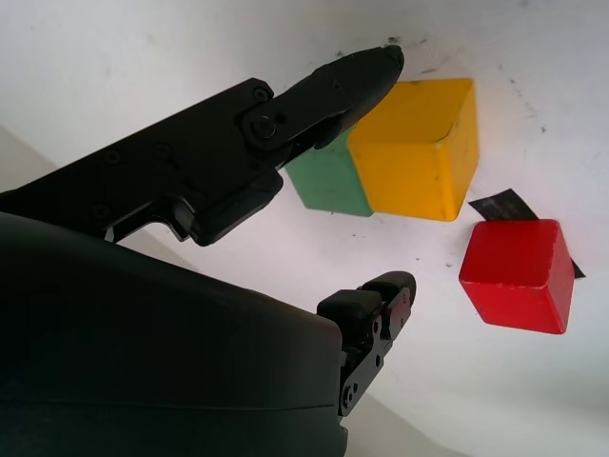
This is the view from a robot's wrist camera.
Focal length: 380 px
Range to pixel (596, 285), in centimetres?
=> Roughly 23.2 centimetres.
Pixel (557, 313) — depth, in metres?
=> Roughly 0.199 metres.
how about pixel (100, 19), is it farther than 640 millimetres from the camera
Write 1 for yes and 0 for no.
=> 0
